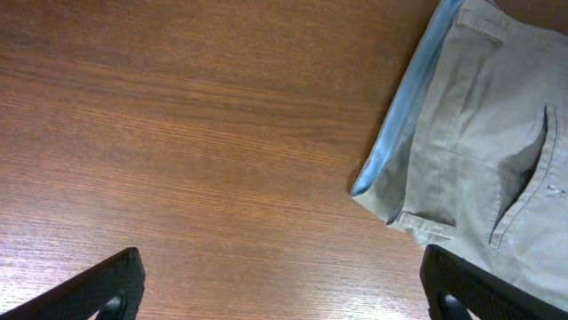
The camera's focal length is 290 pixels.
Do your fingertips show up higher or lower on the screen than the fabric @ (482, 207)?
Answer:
In the picture, the fingertips appear lower than the fabric @ (482, 207).
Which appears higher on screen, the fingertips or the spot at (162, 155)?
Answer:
In the image, the spot at (162, 155) appears higher than the fingertips.
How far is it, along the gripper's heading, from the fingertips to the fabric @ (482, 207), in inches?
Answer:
6.2 in ahead.
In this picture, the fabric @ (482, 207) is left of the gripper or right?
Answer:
Hmm, right.
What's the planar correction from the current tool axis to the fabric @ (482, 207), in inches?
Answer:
Go 7.5 in to the right and 3.5 in down.
